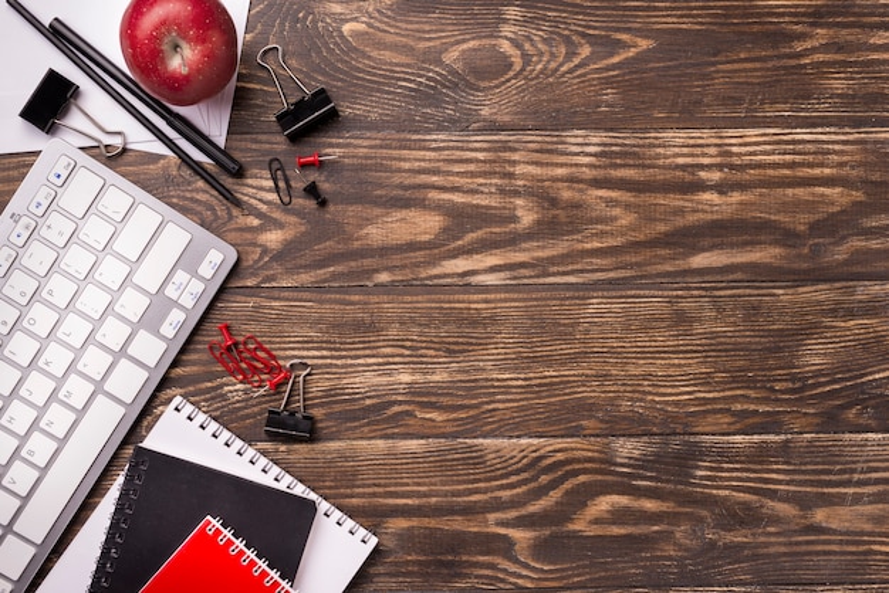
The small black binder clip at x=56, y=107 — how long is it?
0.059 meters
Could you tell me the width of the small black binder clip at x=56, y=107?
0.031 meters
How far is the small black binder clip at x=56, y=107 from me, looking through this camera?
0.825 meters
